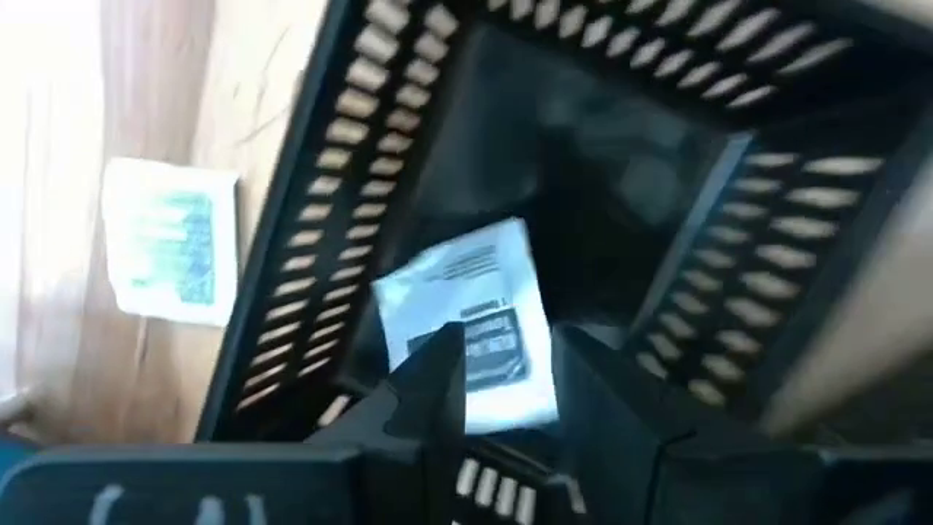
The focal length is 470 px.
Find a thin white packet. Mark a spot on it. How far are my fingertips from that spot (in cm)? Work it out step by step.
Where the fingertips would meet: at (513, 349), depth ≈ 11.0 cm
Thin white packet: at (468, 282), depth ≈ 15.2 cm
Forward = object depth - fingertip depth = 15.2 - 11.0 = 4.2 cm
Right of the fingertips ≈ -1.0 cm
Down from the fingertips ≈ -1.4 cm
Distance = sqrt(forward^2 + right^2 + down^2) = sqrt(4.2^2 + (-1.0)^2 + (-1.4)^2) = 4.5 cm
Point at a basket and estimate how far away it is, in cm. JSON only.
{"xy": [694, 131], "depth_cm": 13.7}
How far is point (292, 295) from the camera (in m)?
0.13
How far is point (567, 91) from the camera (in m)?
0.14
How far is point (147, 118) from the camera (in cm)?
16.4
